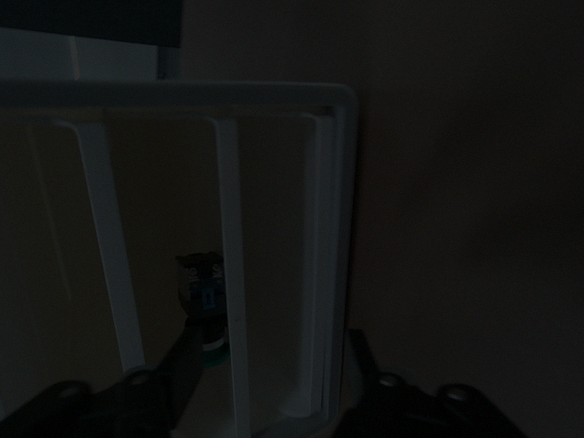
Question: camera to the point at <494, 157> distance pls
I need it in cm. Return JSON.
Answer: {"estimate_cm": 16.5}

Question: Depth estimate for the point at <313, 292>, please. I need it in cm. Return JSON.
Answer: {"estimate_cm": 27.6}

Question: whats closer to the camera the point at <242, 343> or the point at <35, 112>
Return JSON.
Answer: {"estimate": "point at <35, 112>"}

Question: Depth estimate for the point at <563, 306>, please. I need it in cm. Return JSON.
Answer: {"estimate_cm": 14.8}

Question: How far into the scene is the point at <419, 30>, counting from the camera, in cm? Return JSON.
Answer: {"estimate_cm": 19.1}

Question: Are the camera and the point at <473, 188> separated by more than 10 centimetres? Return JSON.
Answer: {"estimate": true}

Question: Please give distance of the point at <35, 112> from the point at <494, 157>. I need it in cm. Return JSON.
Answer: {"estimate_cm": 20.8}

